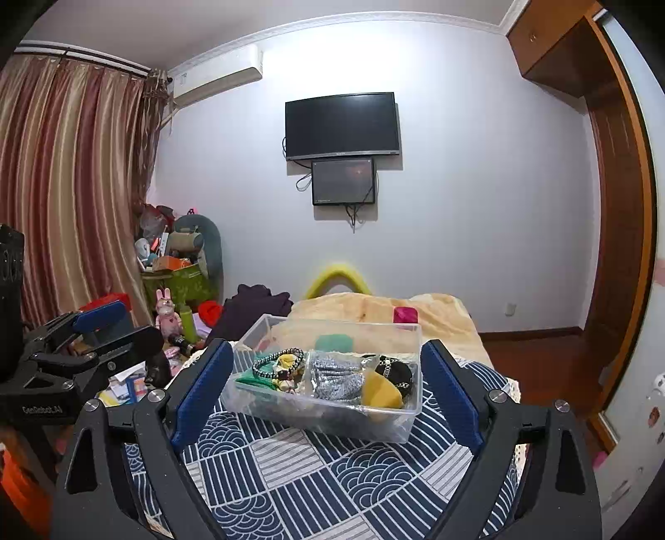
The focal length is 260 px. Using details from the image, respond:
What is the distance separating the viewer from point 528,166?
1.244 meters

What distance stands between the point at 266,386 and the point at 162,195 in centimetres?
229.2

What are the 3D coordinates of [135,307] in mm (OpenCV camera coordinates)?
(-1406, 231, 1507)

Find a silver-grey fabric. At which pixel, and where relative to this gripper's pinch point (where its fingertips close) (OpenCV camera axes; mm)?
(336, 376), offset (11, 73, 138)

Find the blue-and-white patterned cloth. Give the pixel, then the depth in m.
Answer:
(299,465), 0.235 m

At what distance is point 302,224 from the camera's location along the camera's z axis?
1704mm

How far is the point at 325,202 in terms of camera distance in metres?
1.562

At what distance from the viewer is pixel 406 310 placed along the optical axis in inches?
33.36

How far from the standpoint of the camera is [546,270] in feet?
4.540

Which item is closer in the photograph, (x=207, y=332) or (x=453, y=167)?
(x=207, y=332)

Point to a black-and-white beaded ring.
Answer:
[276, 358]

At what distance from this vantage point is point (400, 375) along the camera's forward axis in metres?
0.317

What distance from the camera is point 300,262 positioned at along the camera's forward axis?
70.05 inches

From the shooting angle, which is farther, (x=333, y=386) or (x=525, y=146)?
(x=525, y=146)

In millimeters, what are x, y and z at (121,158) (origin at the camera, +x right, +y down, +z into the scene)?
(-1572, -908, 1344)

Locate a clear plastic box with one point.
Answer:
[398, 423]

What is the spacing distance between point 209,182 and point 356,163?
1.133 meters

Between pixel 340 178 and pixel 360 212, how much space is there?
25.7 cm

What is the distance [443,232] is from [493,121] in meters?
0.909

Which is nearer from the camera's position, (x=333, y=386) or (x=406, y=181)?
(x=333, y=386)

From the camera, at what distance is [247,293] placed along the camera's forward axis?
1033 mm
